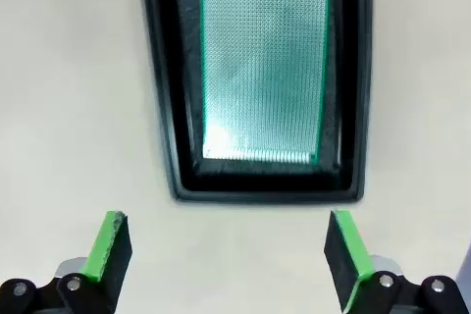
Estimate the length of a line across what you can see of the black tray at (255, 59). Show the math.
Actual span ≈ 13.4 cm
Edges: (153, 61), (370, 57)
Apparent span = √((370 − 153)² + (61 − 57)²) = 217 px
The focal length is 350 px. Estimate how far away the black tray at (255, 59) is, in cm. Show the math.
Distance from the camera = focal length × actual span ÷ apparent span = 350 × 13.4 ÷ 217 = 21.6 cm
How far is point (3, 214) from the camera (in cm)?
33.3
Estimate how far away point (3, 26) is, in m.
0.254
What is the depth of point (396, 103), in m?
0.233
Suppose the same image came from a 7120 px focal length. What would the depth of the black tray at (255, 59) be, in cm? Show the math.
Distance from the camera = focal length × actual span ÷ apparent span = 7120 × 13.4 ÷ 217 = 439.7 cm
